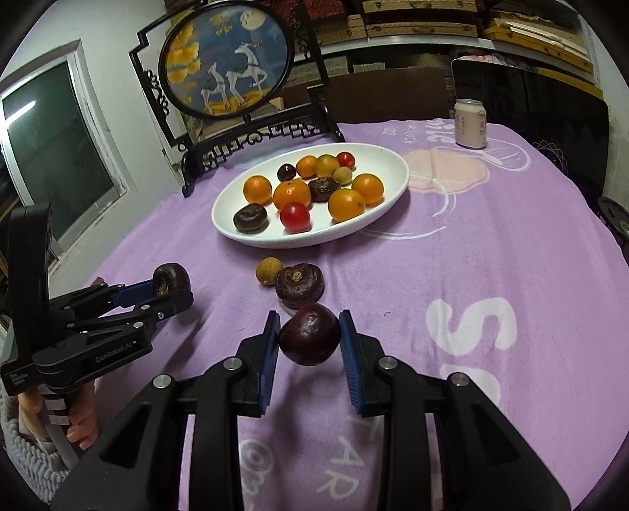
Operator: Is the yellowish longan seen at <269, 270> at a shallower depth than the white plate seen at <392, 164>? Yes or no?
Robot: Yes
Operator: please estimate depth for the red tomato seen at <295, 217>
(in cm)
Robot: 23.9 centimeters
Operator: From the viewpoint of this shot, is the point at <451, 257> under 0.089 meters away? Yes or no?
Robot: No
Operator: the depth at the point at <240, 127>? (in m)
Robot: 0.486 meters
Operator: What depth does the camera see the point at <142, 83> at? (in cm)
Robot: 34.4 centimeters
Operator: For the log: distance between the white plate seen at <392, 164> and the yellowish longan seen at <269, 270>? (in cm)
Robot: 21.4 centimeters
